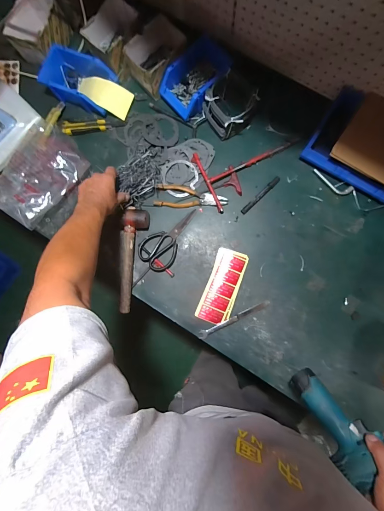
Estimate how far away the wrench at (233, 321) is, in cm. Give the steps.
Edge pixels: (198, 337), (269, 301)
Physical size across the line of sight ≈ 20.8 cm
Size in the image = √((269 - 198)² + (337 - 301)²) = 80 px
Focal length ≈ 260 px
Distance = focal length × physical size / size in the image = 260 × 20.8 / 80 = 67.6 cm
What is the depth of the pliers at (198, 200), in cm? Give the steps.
Edge pixels: (152, 204), (227, 200)
Physical size across the line of sight ≈ 20.5 cm
Size in the image = √((227 - 152)² + (204 - 200)²) = 75 px
Distance = focal length × physical size / size in the image = 260 × 20.5 / 75 = 71.1 cm
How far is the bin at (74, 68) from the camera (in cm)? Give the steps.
Edge pixels: (47, 54), (118, 81)
Physical size across the line of sight ≈ 21.5 cm
Size in the image = √((118 - 47)² + (81 - 54)²) = 76 px
Distance = focal length × physical size / size in the image = 260 × 21.5 / 76 = 73.6 cm
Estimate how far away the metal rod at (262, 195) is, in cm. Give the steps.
Edge pixels: (242, 213), (279, 177)
Physical size across the line of sight ≈ 14.2 cm
Size in the image = √((279 - 242)² + (213 - 177)²) = 52 px
Distance = focal length × physical size / size in the image = 260 × 14.2 / 52 = 71.0 cm
